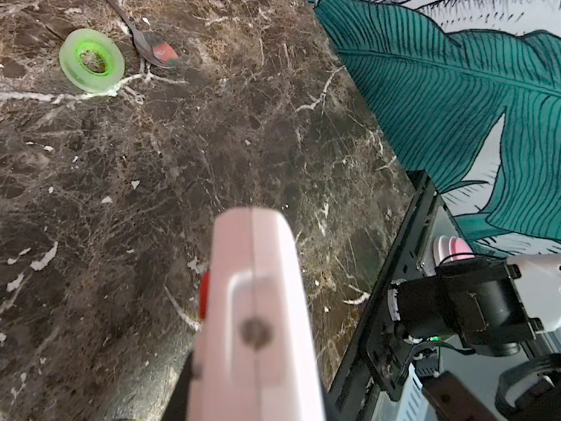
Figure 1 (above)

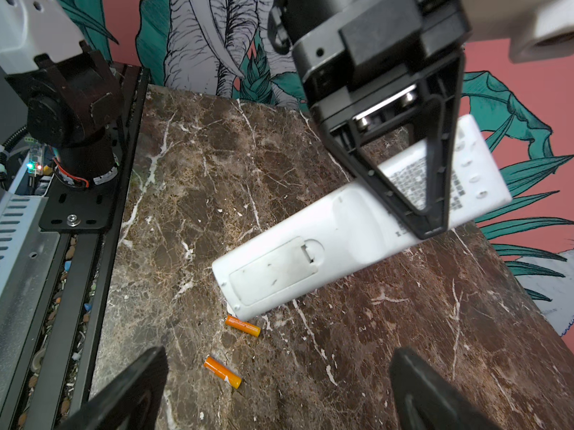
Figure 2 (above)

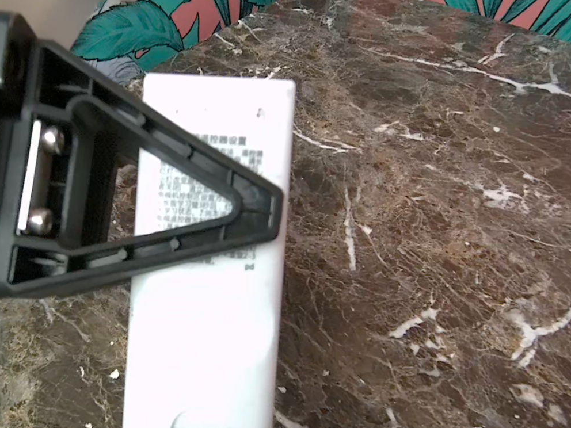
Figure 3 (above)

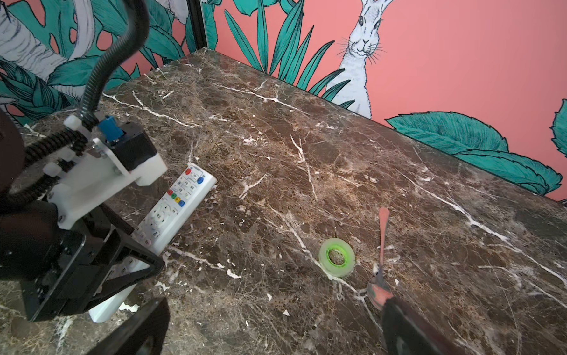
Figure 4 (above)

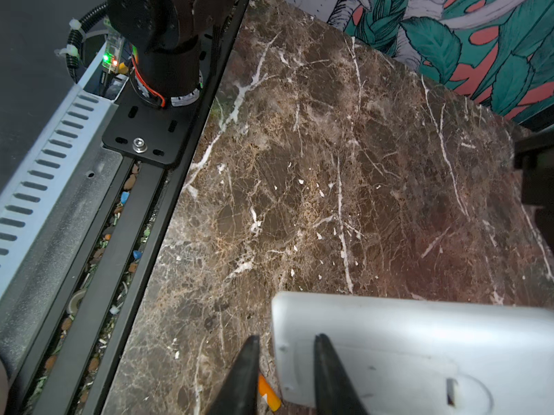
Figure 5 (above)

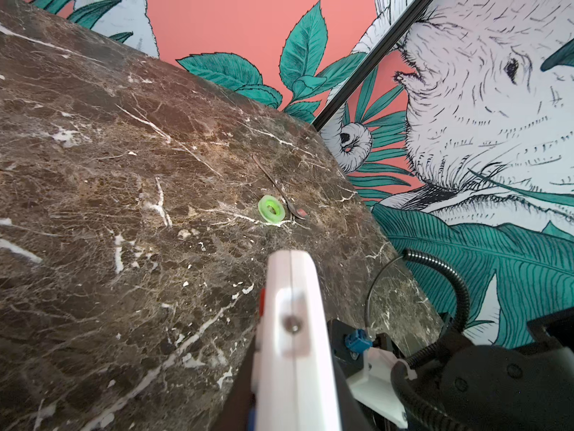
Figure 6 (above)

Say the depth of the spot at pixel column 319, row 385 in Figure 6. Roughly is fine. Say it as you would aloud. six centimetres
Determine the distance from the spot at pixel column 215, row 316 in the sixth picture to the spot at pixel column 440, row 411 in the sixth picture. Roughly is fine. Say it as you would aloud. twenty-three centimetres
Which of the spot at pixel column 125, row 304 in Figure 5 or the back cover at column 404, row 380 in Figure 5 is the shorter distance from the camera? the back cover at column 404, row 380 in Figure 5
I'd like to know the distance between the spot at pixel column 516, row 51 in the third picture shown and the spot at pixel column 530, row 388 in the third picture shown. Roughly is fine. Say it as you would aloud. thirty-seven centimetres
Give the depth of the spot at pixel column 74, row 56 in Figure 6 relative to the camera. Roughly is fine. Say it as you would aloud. thirty-four centimetres
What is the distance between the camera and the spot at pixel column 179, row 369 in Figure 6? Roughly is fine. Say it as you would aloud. twenty-two centimetres
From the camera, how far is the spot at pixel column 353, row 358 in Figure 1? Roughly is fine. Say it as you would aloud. forty-seven centimetres
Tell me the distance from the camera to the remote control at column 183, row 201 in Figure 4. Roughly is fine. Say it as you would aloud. twenty-four centimetres
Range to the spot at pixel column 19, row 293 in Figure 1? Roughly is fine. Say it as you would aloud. twenty-five centimetres
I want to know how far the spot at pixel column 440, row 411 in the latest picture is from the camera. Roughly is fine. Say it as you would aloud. eight centimetres
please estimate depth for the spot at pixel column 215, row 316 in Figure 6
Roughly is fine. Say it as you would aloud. twenty-seven centimetres
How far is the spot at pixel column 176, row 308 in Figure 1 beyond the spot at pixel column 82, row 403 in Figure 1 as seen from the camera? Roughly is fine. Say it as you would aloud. six centimetres
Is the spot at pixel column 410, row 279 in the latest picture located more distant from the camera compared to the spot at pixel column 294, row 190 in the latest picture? yes
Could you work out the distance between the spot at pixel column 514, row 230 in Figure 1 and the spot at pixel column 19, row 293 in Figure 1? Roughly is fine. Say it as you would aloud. seventy-seven centimetres
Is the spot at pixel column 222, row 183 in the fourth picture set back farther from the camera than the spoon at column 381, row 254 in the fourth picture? yes
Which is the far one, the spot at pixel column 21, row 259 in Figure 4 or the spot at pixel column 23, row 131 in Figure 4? the spot at pixel column 23, row 131 in Figure 4
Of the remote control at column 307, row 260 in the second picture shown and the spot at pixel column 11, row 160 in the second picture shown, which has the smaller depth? the remote control at column 307, row 260 in the second picture shown
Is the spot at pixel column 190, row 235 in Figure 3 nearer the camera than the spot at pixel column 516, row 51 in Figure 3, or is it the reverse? the spot at pixel column 190, row 235 in Figure 3
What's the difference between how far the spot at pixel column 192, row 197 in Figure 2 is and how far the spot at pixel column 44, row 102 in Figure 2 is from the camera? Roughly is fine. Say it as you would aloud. fifteen centimetres
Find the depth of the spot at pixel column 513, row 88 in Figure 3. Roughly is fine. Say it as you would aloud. forty-eight centimetres
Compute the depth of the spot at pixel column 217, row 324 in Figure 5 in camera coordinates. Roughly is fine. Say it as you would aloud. twenty-two centimetres
